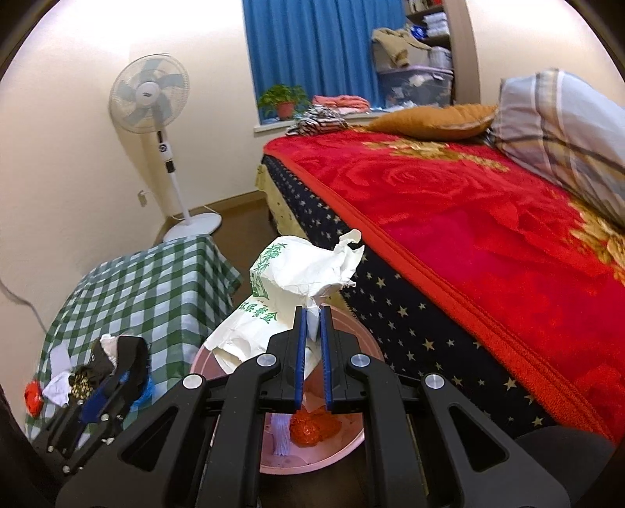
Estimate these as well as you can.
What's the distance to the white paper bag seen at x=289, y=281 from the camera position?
0.5 ft

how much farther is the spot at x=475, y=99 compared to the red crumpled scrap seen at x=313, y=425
4.0 ft

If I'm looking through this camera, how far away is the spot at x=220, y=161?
4.5 ft

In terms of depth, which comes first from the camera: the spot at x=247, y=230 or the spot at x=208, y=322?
the spot at x=208, y=322

